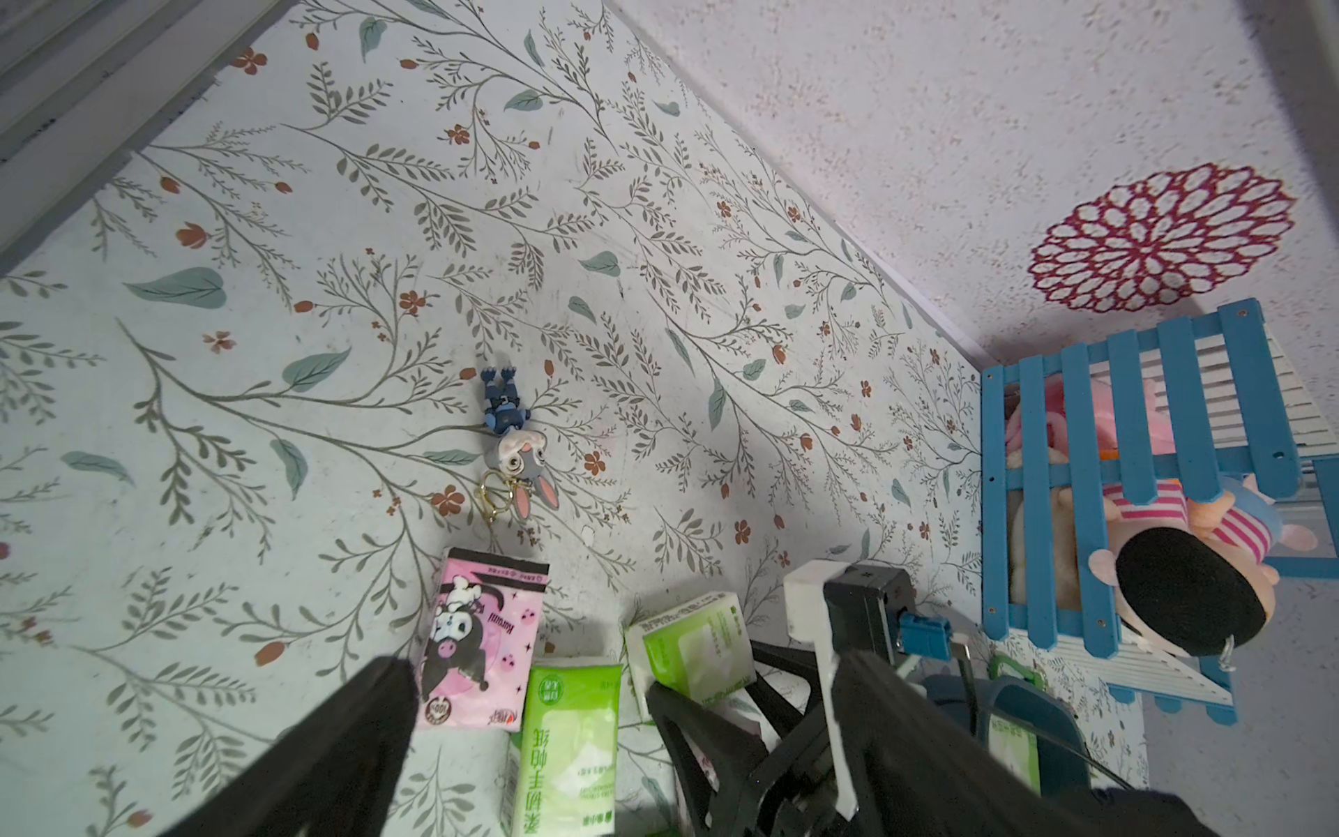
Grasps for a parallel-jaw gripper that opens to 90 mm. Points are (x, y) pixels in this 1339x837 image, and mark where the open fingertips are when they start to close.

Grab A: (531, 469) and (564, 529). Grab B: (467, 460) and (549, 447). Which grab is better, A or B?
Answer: B

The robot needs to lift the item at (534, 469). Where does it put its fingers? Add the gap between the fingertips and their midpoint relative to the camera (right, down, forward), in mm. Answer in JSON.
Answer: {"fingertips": [[462, 451], [552, 435]], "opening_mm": 52, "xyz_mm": [-74, 15, 271]}

